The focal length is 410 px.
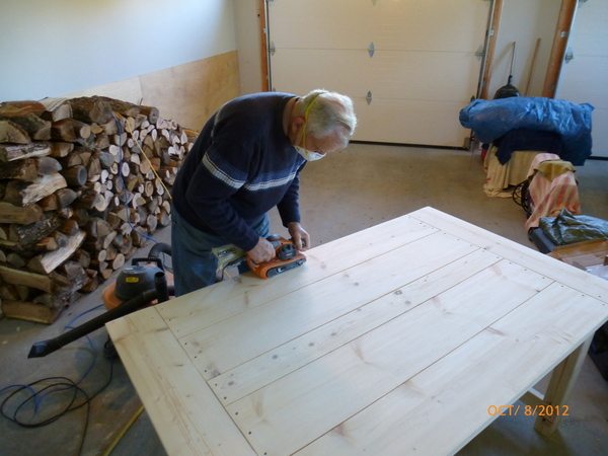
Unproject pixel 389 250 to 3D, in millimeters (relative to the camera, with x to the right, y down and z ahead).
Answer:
(336, 89, 1624)

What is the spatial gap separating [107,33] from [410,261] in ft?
8.76

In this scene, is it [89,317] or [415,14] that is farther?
[415,14]

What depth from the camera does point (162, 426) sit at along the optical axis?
907 millimetres

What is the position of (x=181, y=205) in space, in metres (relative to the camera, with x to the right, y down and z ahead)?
(-0.45, -0.08, 1.53)

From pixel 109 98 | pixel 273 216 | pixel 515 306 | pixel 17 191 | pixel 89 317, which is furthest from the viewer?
pixel 273 216

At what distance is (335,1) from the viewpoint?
15.4 ft

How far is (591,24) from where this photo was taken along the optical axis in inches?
164

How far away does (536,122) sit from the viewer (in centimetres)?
360

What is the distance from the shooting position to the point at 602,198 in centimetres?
368

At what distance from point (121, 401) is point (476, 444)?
147 centimetres

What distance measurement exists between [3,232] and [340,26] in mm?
4103

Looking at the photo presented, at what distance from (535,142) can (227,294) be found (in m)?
3.42

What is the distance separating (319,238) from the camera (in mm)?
3057

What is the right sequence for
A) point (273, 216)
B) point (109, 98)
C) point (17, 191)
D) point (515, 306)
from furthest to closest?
1. point (273, 216)
2. point (109, 98)
3. point (17, 191)
4. point (515, 306)

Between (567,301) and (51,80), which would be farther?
(51,80)

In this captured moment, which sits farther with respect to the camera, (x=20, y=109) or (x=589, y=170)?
(x=589, y=170)

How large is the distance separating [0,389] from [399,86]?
15.2 feet

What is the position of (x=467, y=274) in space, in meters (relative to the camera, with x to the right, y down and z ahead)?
(0.58, 0.16, 1.47)

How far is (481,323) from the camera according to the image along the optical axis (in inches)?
48.3

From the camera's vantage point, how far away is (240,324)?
1.23 meters

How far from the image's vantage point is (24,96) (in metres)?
2.32

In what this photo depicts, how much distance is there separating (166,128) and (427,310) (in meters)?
2.40
